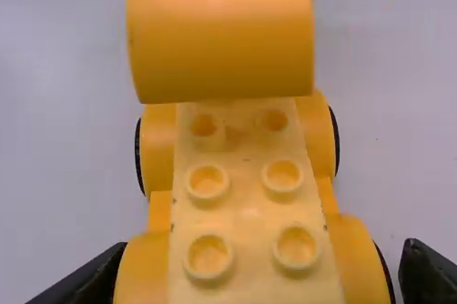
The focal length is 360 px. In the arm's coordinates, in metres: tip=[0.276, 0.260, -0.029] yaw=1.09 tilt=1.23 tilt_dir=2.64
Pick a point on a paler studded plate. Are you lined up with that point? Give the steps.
Paler studded plate: pixel (251, 299)
Where the gripper would land if lowered vertically: (268, 260)
Offset right in the picture ≈ -0.005 m
Offset up in the picture ≈ -0.022 m
Picture right, in the arm's axes = (cos(yaw), sin(yaw)) = (cos(1.09), sin(1.09)) = (0.462, 0.887)
Picture up, in the arm's axes = (-sin(yaw), cos(yaw)) = (-0.887, 0.462)
Move = offset right · picture right + offset up · picture up = -0.005 · (0.462, 0.887) + (-0.022) · (-0.887, 0.462) = (0.017, -0.015) m
New position = tip + move = (0.276, 0.260) + (0.017, -0.015) = (0.293, 0.245) m
Distance to move = √(0.017² + (-0.015)²) = 0.023 m
Lined up (within 0.02 m)? 0.023 ≥ 0.02, so no
